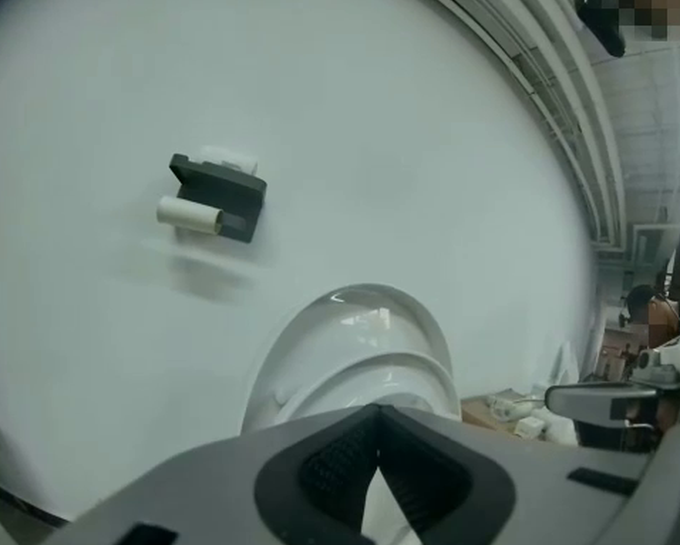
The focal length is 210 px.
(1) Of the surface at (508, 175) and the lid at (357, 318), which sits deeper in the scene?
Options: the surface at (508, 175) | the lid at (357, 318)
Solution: the surface at (508, 175)
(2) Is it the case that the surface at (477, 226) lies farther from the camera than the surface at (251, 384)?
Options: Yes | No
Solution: Yes
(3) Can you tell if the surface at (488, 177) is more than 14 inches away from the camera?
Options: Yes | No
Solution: Yes
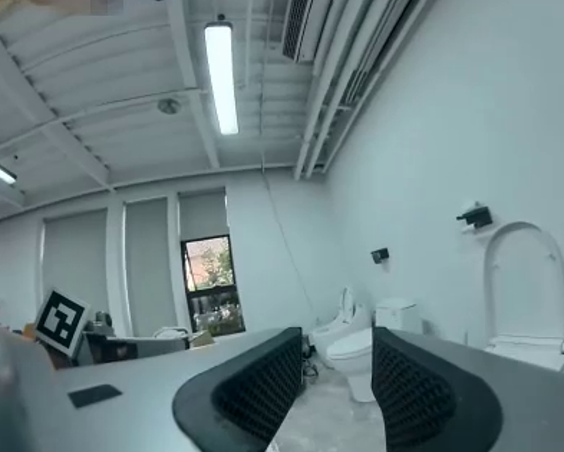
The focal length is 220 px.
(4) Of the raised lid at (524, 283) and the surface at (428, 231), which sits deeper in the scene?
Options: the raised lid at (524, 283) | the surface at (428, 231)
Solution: the surface at (428, 231)
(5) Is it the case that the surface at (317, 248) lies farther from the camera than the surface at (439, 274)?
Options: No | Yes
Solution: Yes
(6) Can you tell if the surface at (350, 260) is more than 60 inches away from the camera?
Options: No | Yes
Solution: Yes
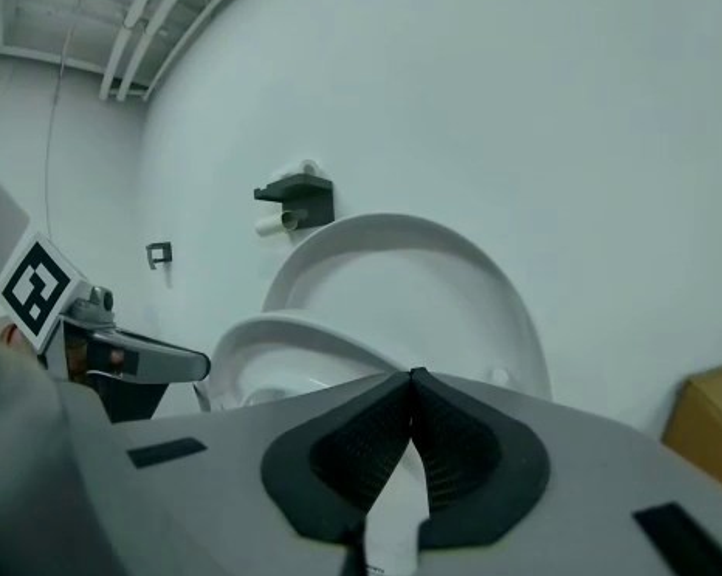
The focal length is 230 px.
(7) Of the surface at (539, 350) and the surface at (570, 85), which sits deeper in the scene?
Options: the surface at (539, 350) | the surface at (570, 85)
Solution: the surface at (570, 85)
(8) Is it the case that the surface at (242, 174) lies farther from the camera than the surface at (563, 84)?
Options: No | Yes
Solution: Yes
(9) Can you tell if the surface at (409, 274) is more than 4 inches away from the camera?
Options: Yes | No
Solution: Yes
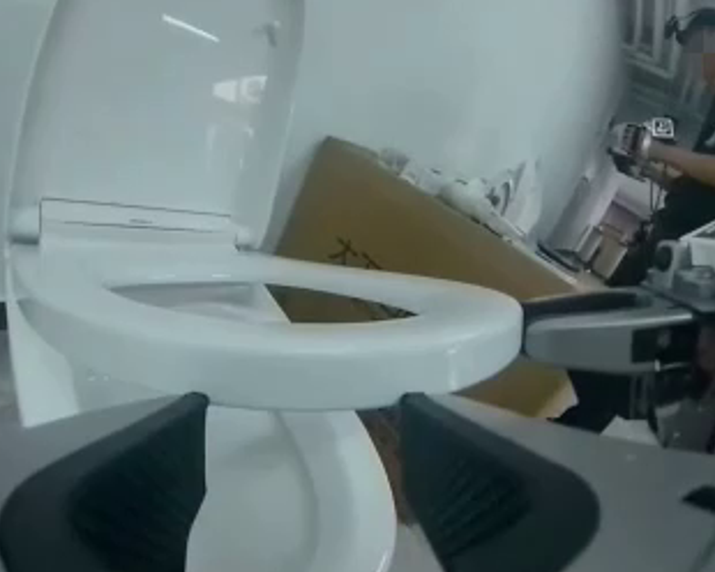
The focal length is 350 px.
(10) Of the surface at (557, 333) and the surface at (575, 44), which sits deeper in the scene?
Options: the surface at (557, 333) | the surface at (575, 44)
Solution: the surface at (575, 44)
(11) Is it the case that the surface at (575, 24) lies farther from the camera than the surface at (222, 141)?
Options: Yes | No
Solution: Yes
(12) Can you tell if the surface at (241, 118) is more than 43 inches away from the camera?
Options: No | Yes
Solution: No
